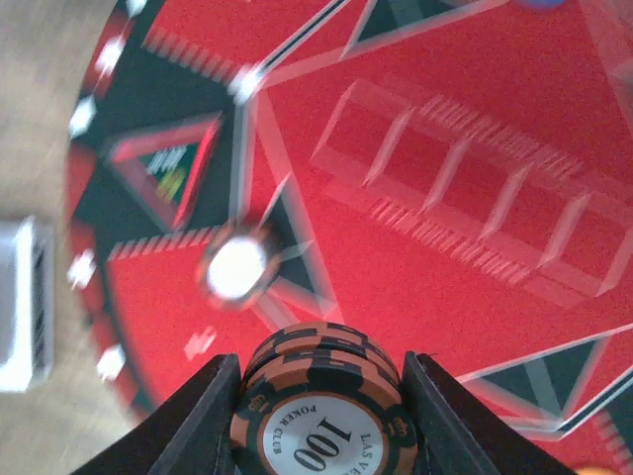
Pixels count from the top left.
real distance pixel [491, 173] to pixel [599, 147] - 6.3 cm
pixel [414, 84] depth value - 22.6 cm
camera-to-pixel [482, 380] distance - 22.1 cm
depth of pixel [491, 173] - 22.3 cm
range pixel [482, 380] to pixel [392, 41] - 20.5 cm
